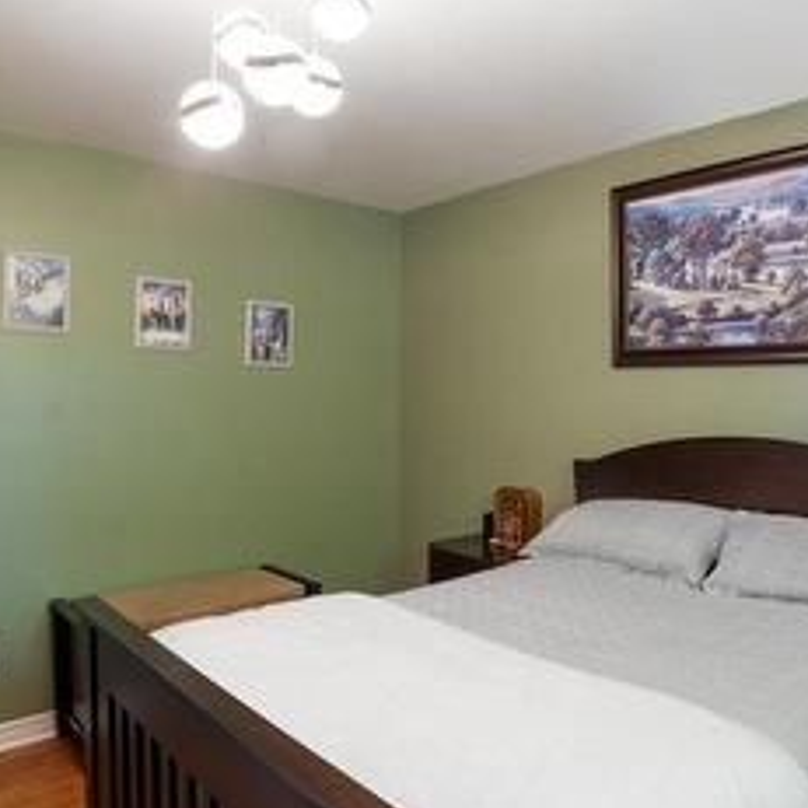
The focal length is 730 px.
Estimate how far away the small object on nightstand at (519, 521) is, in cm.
333.2
